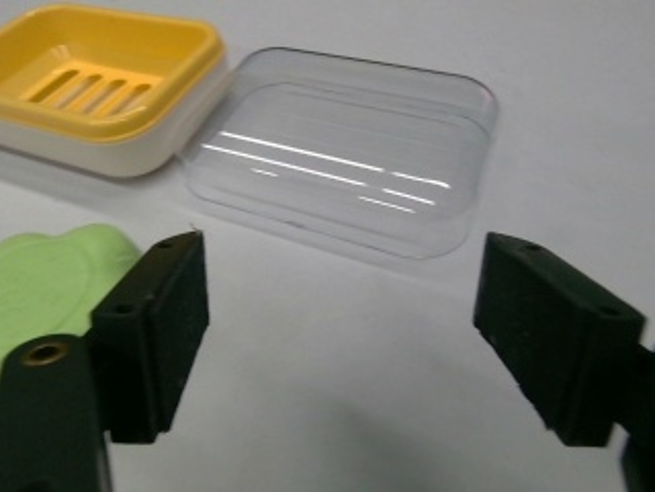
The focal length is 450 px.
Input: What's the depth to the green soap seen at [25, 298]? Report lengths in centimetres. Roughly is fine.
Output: 12 centimetres.
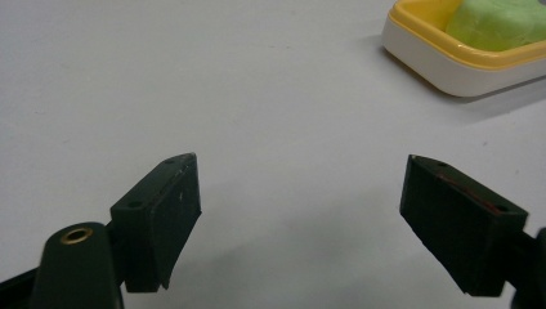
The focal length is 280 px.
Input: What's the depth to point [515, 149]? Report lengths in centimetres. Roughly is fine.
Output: 24 centimetres.
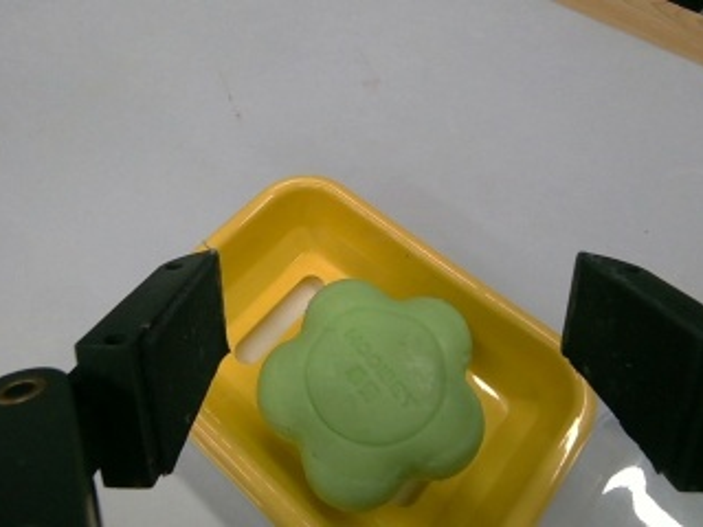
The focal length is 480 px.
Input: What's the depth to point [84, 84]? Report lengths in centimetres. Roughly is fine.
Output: 25 centimetres.
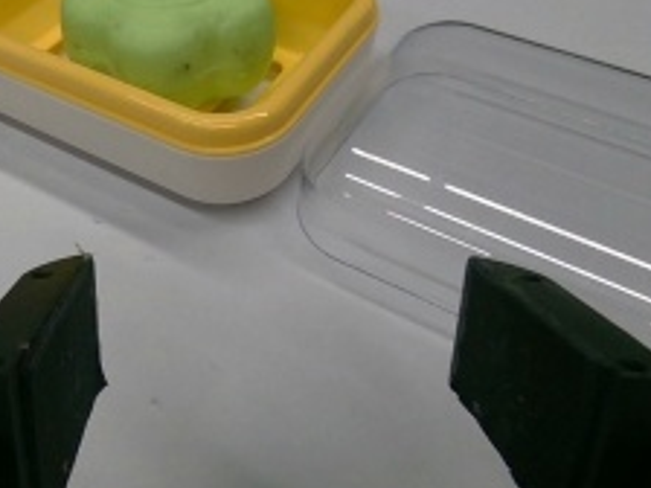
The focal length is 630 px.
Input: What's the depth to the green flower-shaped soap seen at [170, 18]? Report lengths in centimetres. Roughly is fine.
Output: 17 centimetres.
